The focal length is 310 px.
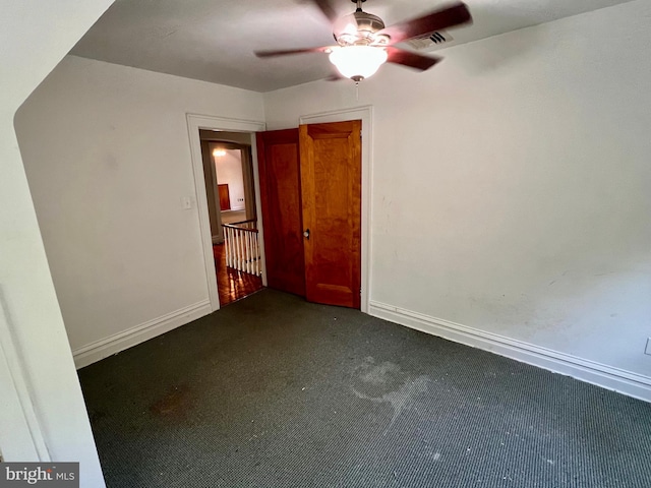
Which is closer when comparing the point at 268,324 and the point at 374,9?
the point at 374,9

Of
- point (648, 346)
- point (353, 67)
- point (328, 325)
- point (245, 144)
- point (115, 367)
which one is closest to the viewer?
point (353, 67)

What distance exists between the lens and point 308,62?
8.47ft

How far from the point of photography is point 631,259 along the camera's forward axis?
200cm

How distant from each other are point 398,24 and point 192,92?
2321mm

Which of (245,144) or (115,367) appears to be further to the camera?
(245,144)

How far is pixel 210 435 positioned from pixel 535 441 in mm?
1895

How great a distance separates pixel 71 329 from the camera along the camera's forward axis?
8.17ft

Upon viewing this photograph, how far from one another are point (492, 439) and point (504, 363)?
0.84 metres

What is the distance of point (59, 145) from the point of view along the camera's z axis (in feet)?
7.50

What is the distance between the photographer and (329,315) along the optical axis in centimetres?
336

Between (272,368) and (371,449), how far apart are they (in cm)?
102

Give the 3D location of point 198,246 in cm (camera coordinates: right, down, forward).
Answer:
(-132, 3, 327)

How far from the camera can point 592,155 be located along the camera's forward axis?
6.57 feet

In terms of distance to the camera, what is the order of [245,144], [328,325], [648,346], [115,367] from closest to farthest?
[648,346] → [115,367] → [328,325] → [245,144]

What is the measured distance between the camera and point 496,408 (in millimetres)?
2043

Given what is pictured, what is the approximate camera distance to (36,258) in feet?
3.00

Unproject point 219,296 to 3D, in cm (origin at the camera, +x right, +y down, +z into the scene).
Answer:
(-133, 65, 392)

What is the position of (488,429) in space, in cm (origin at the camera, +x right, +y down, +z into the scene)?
(98, 111, 188)

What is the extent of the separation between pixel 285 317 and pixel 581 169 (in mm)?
2779

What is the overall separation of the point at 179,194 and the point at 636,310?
3.69 metres

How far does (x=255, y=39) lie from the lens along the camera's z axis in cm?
206

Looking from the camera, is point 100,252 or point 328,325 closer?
point 100,252
